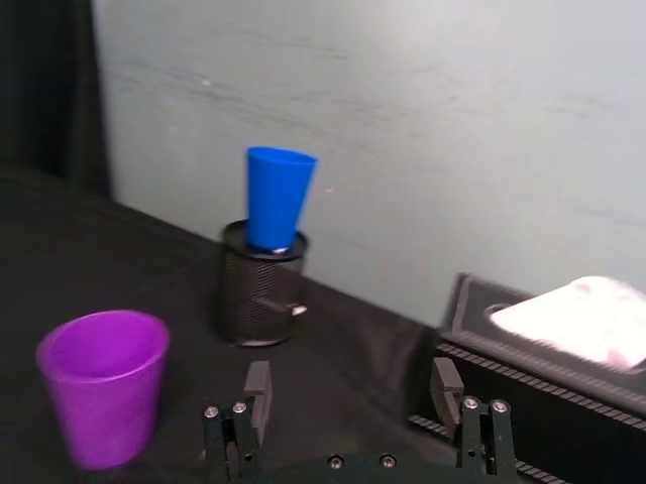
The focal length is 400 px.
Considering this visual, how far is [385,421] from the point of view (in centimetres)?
32.2

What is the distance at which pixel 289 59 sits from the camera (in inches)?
28.66

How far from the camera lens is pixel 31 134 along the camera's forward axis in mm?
828

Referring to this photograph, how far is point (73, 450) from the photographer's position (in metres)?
0.235

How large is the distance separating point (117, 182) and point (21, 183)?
0.407m

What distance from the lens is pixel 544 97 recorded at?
570 mm

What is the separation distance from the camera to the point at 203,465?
259mm

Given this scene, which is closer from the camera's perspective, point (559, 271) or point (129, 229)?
point (129, 229)

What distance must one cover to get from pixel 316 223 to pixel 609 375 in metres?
0.578

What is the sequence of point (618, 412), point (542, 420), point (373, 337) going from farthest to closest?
1. point (373, 337)
2. point (542, 420)
3. point (618, 412)

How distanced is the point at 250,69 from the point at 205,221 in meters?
0.357

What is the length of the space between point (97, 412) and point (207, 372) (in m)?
0.131

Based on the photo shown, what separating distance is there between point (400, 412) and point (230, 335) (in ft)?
0.550

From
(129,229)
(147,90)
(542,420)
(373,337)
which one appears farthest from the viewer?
(147,90)

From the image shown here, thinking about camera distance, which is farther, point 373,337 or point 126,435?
point 373,337

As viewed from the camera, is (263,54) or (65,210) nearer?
(65,210)

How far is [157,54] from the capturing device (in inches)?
33.70

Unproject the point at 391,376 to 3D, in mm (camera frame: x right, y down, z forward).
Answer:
(65, 127, 375)

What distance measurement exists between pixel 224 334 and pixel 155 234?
0.246 metres

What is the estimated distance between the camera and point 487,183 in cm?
63.9

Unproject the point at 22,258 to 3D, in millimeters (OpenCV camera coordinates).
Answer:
(-333, 18, 438)

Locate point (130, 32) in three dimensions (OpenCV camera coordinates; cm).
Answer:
(-42.3, -46.5, 87.0)

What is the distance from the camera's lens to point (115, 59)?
2.991ft
